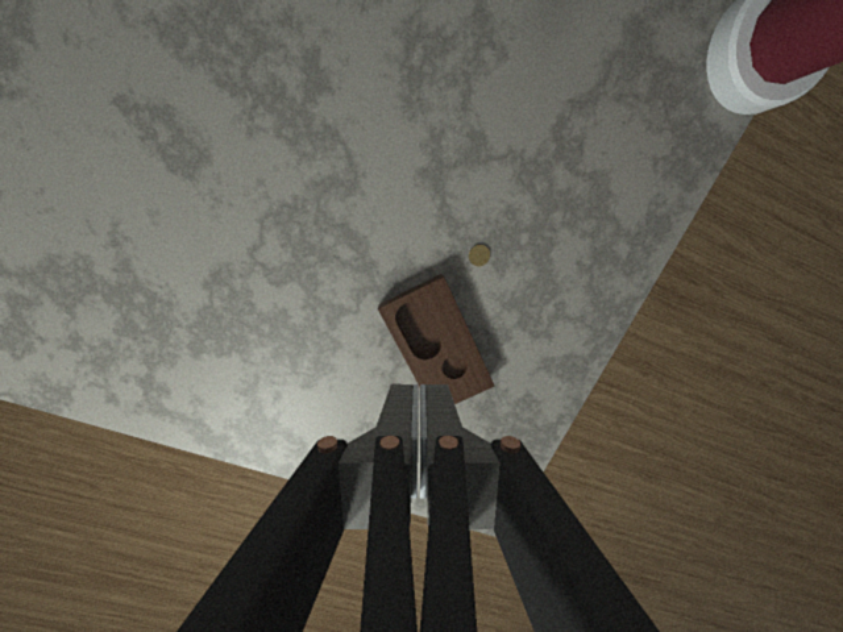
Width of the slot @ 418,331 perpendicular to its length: 3 cm
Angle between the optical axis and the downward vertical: 15°
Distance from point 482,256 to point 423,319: 8 cm
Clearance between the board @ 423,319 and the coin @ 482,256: 3 cm
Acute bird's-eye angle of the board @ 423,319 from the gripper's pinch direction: 64°
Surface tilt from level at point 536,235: 0°
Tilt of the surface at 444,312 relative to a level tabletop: 0°
